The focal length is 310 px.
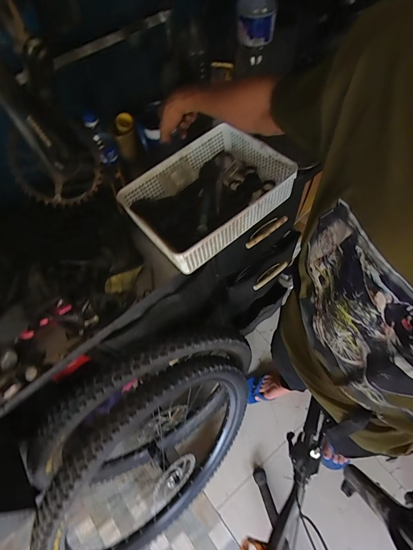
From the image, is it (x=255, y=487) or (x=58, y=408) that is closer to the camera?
(x=58, y=408)

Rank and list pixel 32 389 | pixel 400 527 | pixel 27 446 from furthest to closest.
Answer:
pixel 27 446 → pixel 32 389 → pixel 400 527

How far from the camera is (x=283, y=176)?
0.679m

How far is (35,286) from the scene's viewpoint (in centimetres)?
56.6

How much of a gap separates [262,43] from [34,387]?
0.888 metres

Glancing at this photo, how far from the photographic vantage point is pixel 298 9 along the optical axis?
0.822m

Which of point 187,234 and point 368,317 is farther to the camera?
point 187,234

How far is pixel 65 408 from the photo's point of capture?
0.701 meters

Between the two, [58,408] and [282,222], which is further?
[282,222]

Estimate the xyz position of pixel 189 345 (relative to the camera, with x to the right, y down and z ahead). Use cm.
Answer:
(-4.5, 18.3, 79.0)

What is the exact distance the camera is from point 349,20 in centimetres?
87.7

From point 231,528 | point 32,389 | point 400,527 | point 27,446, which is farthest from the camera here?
point 231,528

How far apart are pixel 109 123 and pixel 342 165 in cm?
62.6

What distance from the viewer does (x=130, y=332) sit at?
0.701 m

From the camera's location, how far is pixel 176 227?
0.675 m

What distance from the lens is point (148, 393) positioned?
73.0 cm

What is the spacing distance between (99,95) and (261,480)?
1.342 metres

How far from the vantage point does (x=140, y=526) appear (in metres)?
1.052

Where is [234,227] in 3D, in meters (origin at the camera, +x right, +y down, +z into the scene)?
(0.056, -0.097, 0.615)

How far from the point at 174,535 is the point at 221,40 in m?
1.624

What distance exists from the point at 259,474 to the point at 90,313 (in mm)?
993

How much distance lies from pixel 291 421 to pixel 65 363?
101.8 centimetres

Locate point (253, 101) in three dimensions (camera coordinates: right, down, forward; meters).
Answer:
(0.075, -0.279, 0.491)
